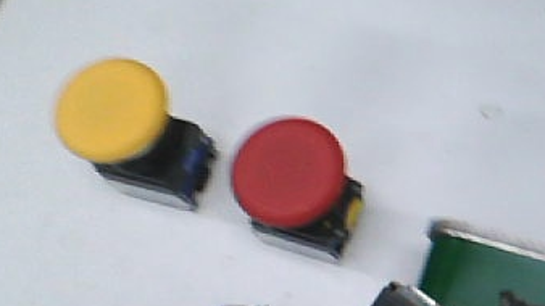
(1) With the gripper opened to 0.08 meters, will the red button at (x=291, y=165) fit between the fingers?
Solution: Yes
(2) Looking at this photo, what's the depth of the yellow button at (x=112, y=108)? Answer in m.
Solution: 0.266 meters
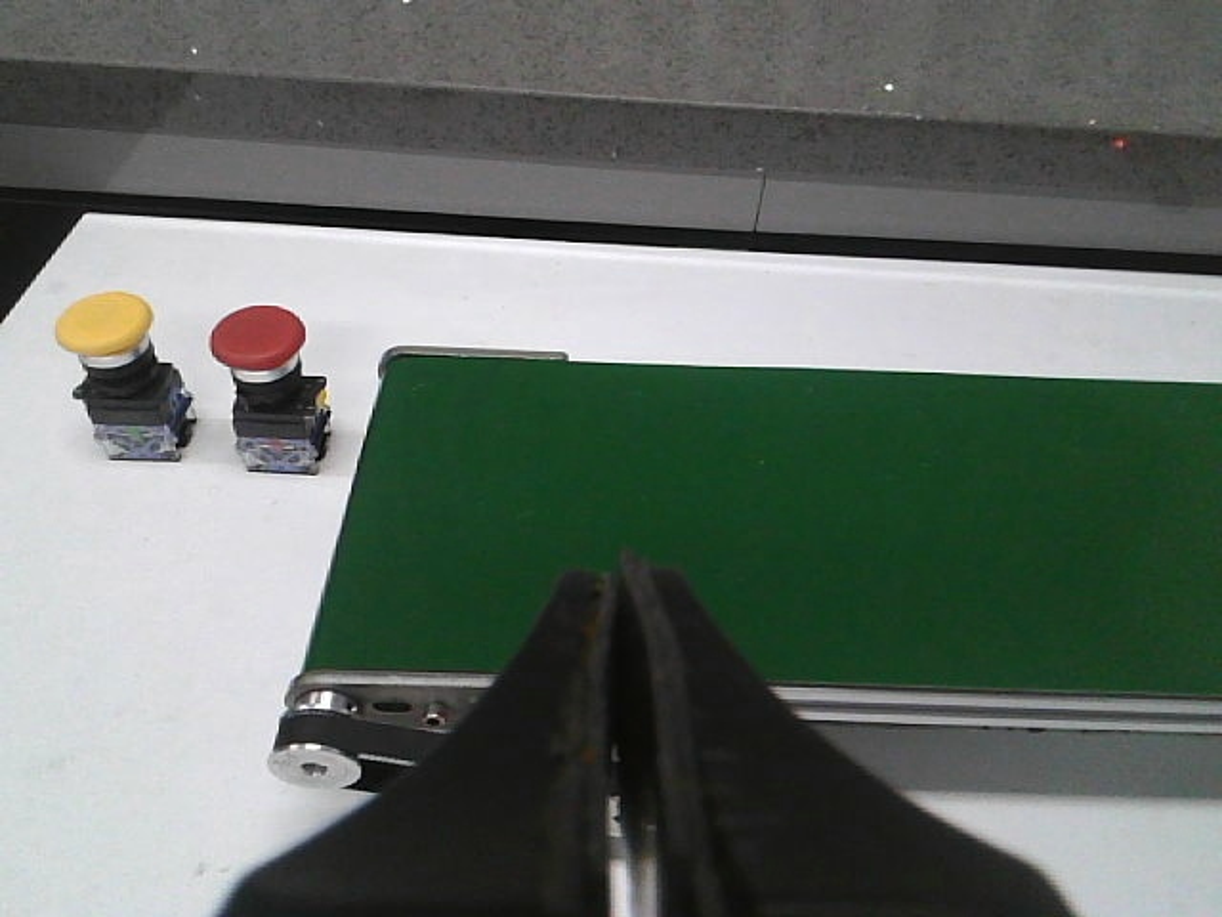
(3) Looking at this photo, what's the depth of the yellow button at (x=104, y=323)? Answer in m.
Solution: 0.399 meters
